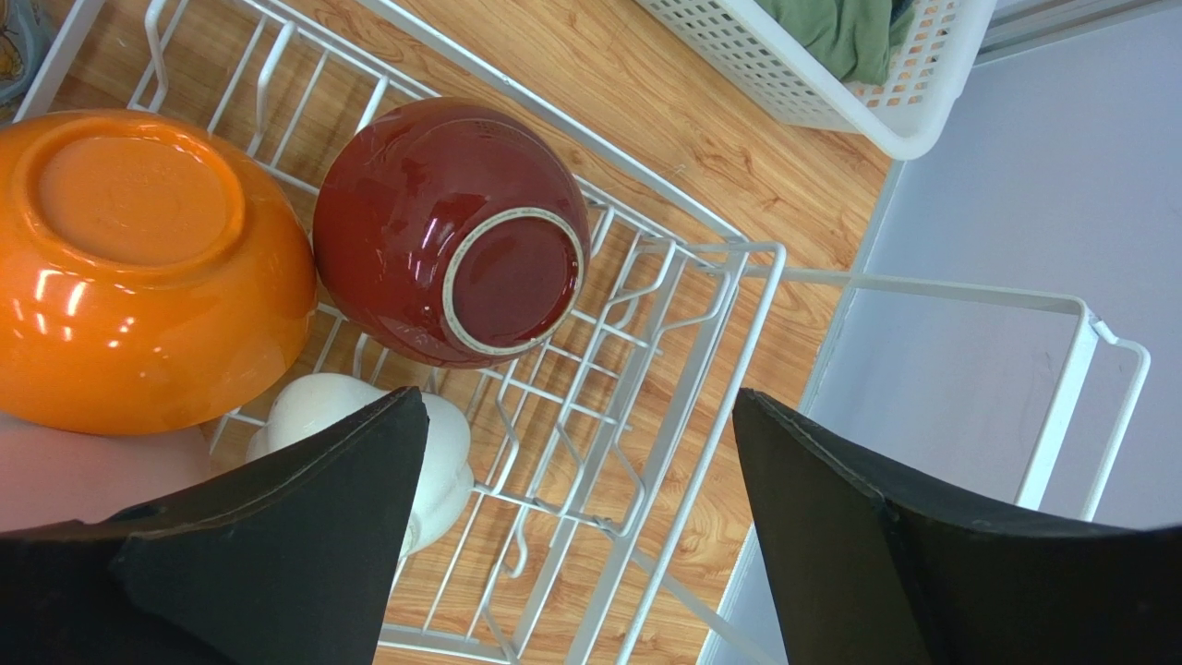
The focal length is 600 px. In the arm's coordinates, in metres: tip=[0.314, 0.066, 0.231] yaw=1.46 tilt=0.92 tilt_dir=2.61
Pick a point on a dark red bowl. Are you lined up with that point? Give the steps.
Dark red bowl: pixel (444, 228)
Going straight down, the gripper lands at: (467, 360)
Offset right in the picture ≈ -0.013 m
Offset up in the picture ≈ 0.049 m
Picture right, in the arm's axes = (cos(yaw), sin(yaw)) = (cos(1.46), sin(1.46)) = (0.111, 0.994)
Picture up, in the arm's axes = (-sin(yaw), cos(yaw)) = (-0.994, 0.111)
Move = offset right × picture right + offset up × picture up = -0.013 × (0.111, 0.994) + 0.049 × (-0.994, 0.111) = (-0.050, -0.007) m
Target = tip + move = (0.314, 0.066) + (-0.050, -0.007) = (0.264, 0.059) m
Length of the move = √((-0.050)² + (-0.007)²) = 0.050 m
Lined up (within 0.02 m)? 0.050 ≥ 0.02, so no
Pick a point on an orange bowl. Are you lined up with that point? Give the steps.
Orange bowl: pixel (139, 271)
Going straight down, the gripper lands at: (467, 360)
Offset right in the picture ≈ -0.101 m
Offset up in the picture ≈ 0.033 m
Picture right, in the arm's axes = (cos(yaw), sin(yaw)) = (cos(1.46), sin(1.46)) = (0.111, 0.994)
Picture up, in the arm's axes = (-sin(yaw), cos(yaw)) = (-0.994, 0.111)
Move = offset right × picture right + offset up × picture up = -0.101 × (0.111, 0.994) + 0.033 × (-0.994, 0.111) = (-0.044, -0.097) m
Target = tip + move = (0.314, 0.066) + (-0.044, -0.097) = (0.270, -0.031) m
Length of the move = √((-0.044)² + (-0.097)²) = 0.107 m
Lined up (within 0.02 m)? 0.107 ≥ 0.02, so no
